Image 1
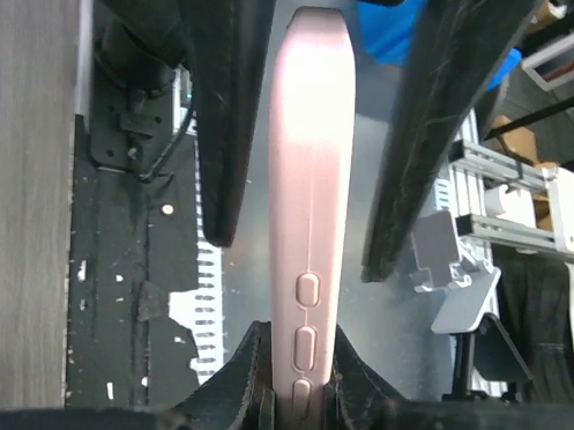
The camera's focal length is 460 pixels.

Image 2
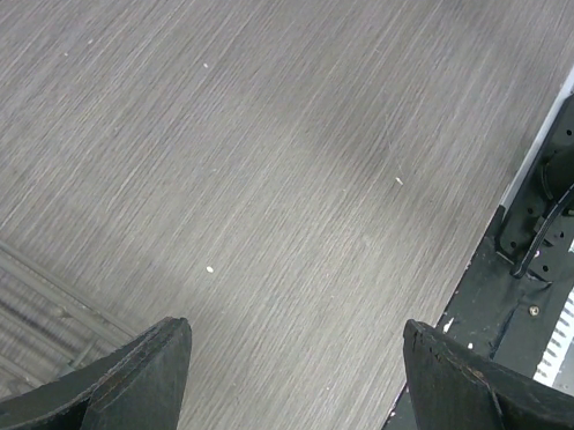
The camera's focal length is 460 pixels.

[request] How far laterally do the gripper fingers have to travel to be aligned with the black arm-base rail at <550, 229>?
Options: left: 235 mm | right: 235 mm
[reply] right: 235 mm
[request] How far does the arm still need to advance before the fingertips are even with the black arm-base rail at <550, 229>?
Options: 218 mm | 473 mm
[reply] 218 mm
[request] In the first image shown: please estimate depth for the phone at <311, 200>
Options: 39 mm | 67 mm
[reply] 67 mm
